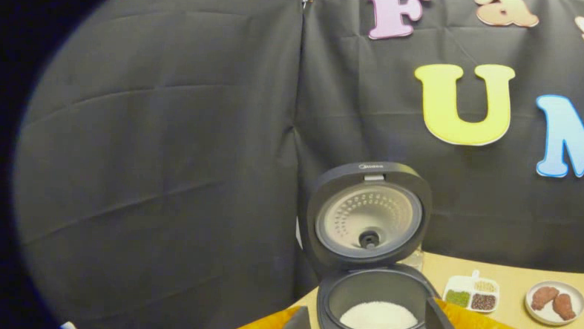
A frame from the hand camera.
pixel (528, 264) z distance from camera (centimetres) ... 42.5
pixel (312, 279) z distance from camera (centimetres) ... 107.5
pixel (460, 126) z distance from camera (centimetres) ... 60.7
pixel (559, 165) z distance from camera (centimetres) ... 36.7
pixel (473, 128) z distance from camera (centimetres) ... 57.6
